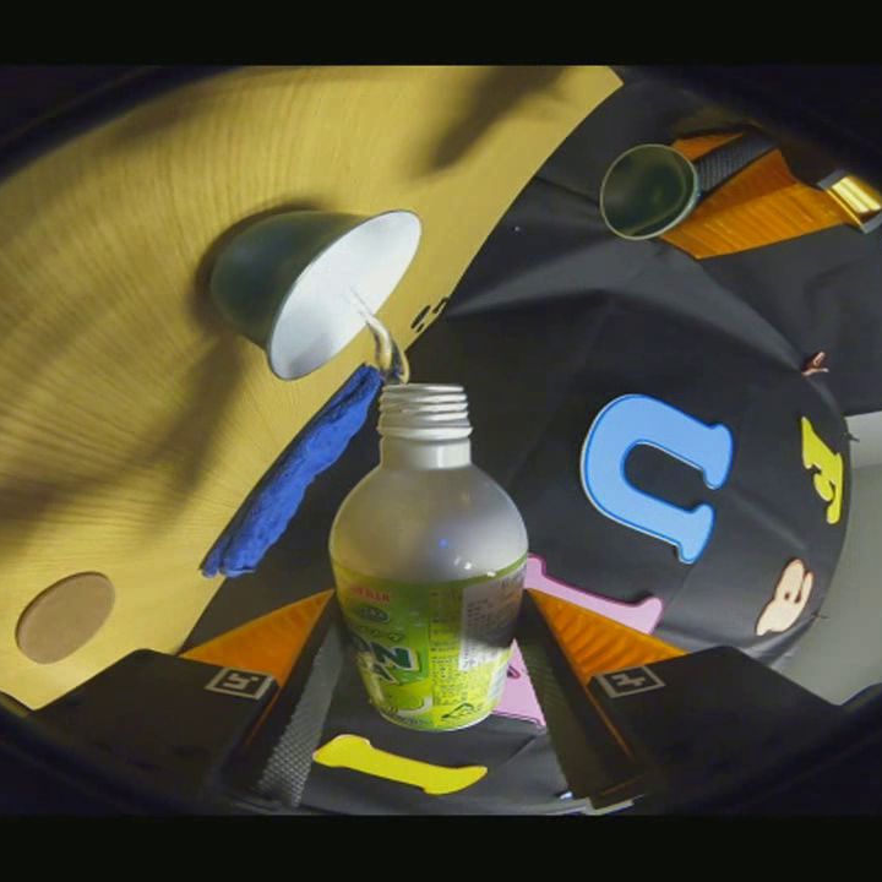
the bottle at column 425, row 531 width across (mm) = 61
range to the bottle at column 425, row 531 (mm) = 101
